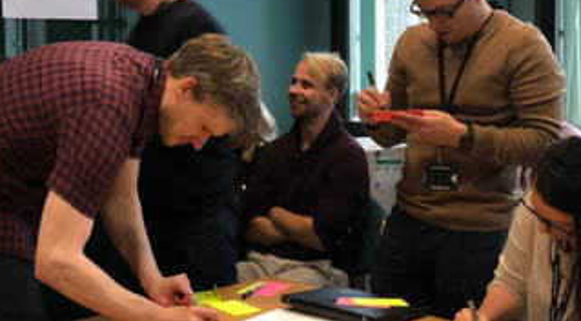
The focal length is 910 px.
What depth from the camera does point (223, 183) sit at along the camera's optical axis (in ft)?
8.55

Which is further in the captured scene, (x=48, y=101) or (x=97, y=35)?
(x=97, y=35)

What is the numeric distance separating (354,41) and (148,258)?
2701 millimetres

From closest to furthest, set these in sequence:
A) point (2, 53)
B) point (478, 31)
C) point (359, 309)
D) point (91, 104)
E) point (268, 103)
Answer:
point (91, 104)
point (359, 309)
point (478, 31)
point (2, 53)
point (268, 103)

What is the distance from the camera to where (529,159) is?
2289mm

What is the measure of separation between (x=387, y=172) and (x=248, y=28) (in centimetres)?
111

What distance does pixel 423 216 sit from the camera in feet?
7.87

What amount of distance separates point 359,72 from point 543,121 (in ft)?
7.76

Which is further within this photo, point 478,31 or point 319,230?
point 319,230

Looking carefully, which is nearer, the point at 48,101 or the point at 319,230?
the point at 48,101

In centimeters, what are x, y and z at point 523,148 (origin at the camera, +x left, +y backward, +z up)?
(-58, -227, 3)

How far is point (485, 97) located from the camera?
7.82 feet

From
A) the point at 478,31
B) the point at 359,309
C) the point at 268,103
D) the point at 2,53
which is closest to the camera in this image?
the point at 359,309

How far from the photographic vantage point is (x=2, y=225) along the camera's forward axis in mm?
1934

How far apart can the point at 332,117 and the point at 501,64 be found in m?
0.99

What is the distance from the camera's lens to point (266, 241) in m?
3.21

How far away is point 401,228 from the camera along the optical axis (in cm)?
246

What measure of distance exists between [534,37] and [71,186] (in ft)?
4.22

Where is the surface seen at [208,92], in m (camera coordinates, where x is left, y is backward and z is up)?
(0.16, -1.84, 0.14)

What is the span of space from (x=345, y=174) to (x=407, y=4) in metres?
1.58

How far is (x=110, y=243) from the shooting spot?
266 centimetres

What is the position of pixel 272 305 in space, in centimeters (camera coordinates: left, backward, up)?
(4, -223, -35)

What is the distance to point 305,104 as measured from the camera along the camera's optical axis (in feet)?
10.7
